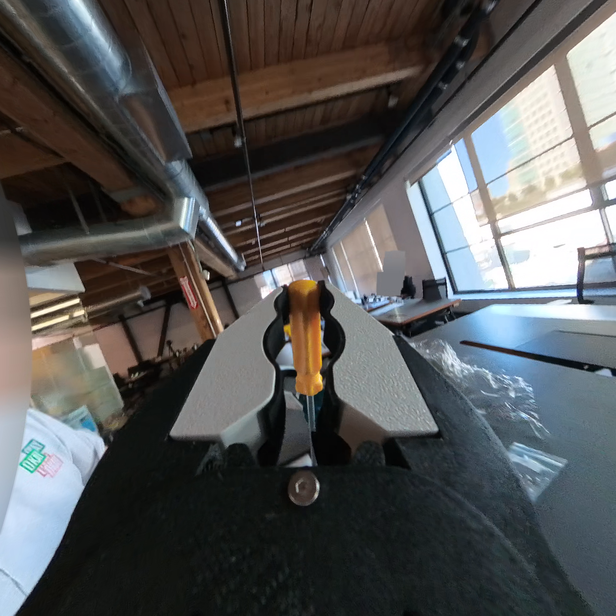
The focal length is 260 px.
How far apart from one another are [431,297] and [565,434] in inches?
132.97

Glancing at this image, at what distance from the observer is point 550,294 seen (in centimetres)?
318.6

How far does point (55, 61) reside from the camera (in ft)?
3.85

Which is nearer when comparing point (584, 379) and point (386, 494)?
point (386, 494)

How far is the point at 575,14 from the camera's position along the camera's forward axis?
83.83 inches

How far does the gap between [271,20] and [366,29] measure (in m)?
0.94

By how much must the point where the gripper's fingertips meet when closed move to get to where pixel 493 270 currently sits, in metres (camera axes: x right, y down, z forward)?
(2.989, -0.583, 4.007)

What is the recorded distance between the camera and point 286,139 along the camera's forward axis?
11.334 ft

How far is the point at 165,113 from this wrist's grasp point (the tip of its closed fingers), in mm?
2070

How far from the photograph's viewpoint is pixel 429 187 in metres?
4.79

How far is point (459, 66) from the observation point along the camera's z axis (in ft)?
8.45

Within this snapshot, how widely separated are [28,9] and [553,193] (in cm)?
440.7

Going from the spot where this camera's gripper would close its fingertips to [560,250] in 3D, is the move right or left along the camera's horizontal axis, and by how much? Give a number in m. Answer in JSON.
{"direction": "right", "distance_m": 3.079}

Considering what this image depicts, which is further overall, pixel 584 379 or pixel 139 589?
pixel 584 379

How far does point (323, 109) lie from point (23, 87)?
2.83 metres

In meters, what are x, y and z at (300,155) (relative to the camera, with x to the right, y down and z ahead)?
(-0.106, -2.053, 3.479)

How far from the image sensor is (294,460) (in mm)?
375

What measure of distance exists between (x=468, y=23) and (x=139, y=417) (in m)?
3.50

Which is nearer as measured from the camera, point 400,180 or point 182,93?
point 182,93

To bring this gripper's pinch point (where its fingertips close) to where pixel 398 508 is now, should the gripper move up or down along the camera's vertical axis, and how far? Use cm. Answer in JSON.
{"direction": "down", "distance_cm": 5.0}

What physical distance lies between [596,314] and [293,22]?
2.82 metres

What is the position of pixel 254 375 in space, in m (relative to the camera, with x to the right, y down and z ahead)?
(-0.016, 0.021, 0.079)

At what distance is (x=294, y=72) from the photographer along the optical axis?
2.41 metres

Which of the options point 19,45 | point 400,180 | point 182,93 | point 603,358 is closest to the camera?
point 603,358

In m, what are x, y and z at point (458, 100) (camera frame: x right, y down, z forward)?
(1.917, -2.650, 3.297)

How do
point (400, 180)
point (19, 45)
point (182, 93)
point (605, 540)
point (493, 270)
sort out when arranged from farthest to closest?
point (400, 180) → point (493, 270) → point (182, 93) → point (19, 45) → point (605, 540)

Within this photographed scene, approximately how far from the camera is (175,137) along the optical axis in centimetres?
181.5
